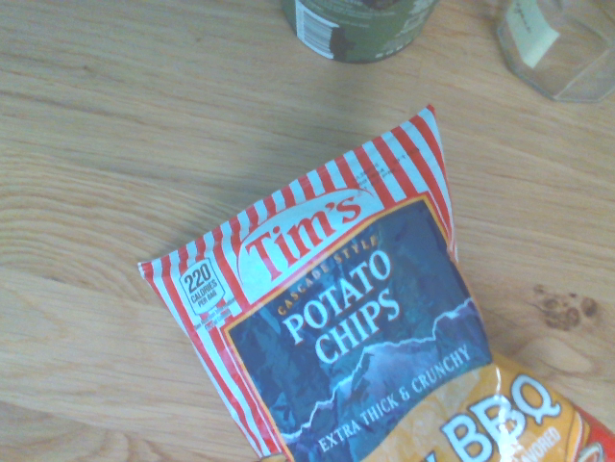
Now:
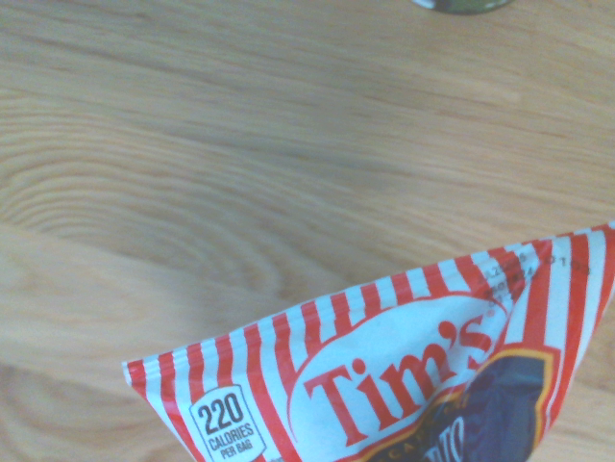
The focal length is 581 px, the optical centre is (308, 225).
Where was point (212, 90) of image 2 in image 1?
[143, 130]
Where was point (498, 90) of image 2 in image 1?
[388, 126]
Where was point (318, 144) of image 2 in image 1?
[236, 174]
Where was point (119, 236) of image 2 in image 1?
[60, 258]
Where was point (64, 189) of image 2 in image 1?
[12, 218]
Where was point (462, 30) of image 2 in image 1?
[357, 76]
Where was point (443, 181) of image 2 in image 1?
hidden
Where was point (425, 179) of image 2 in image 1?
hidden
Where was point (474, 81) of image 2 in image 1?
[368, 118]
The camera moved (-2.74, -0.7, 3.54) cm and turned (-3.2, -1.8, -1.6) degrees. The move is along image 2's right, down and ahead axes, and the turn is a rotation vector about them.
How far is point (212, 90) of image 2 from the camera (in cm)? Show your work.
In image 1: (143, 130)
Lens distortion: small
With the camera's turn undone = (143, 130) rotated by (3.2, 1.8, 1.6) degrees = (164, 93)
Shift in x = 164 - 212 = -48 px
Pixels from centre = 164 - 308 = -144 px
Depth = (focal length × move right - pixels from centre × move ahead) / shift = (581 × (-2.74) - (-144) × 3.54) / (-48) = (-1591.94 - (-509.76)) / (-48) = -1082.18 / (-48) = 22.5 cm
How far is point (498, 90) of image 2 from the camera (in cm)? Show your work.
In image 1: (388, 126)
Lens distortion: small
With the camera's turn undone = (388, 126) rotated by (3.2, 1.8, 1.6) degrees = (411, 94)
Shift in x = 411 - 498 = -87 px
Pixels from centre = 411 - 308 = 103 px
Depth = (focal length × move right - pixels from centre × move ahead) / shift = (581 × (-2.74) - 103 × 3.54) / (-87) = (-1591.94 - 364.62) / (-87) = -1956.56 / (-87) = 22.5 cm
